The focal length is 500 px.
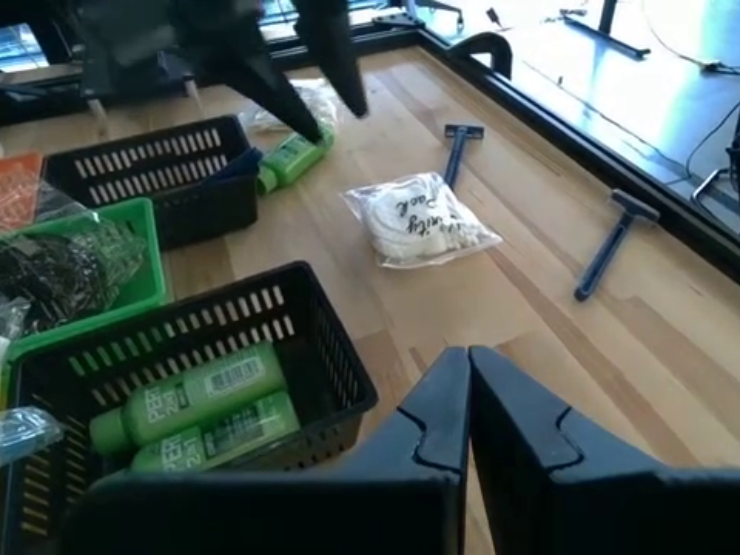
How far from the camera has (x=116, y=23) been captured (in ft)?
0.77

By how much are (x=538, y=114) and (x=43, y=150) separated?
1.696 feet

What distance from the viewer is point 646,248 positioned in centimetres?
35.6

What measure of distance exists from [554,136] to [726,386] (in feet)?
0.95

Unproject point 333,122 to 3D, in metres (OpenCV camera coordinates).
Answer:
(-0.037, -0.165, 0.535)

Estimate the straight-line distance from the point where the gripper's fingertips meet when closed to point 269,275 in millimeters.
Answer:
207

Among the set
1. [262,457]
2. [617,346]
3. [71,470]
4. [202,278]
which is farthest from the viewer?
[202,278]

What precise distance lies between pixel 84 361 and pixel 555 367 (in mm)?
264

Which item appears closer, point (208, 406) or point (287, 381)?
point (208, 406)

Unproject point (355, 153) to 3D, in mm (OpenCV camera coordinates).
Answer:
(-13, -123, 498)

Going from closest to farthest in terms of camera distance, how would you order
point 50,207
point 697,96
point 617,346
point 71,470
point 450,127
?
point 71,470
point 617,346
point 50,207
point 450,127
point 697,96

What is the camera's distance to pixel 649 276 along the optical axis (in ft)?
1.10

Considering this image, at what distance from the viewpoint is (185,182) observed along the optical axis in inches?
18.53

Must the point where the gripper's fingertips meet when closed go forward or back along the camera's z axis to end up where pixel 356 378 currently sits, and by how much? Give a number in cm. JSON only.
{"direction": "forward", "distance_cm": 13.7}

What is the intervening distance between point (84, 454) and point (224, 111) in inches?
16.89

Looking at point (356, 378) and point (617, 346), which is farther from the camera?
point (617, 346)

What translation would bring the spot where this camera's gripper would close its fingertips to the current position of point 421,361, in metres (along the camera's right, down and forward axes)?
(0.010, 0.034, 0.199)

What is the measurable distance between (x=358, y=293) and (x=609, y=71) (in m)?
2.87

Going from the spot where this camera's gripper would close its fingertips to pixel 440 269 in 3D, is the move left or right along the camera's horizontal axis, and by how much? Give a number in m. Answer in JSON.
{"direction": "right", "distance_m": 0.030}

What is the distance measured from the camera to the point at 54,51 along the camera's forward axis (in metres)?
0.94

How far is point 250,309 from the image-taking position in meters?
0.30

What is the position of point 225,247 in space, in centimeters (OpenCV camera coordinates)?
(-11.2, -2.4, 40.9)

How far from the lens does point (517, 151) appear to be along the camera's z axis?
1.555 ft

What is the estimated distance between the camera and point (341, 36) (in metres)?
0.29

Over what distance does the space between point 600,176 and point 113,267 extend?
39.3 cm

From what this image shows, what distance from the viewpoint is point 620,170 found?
40.3 cm
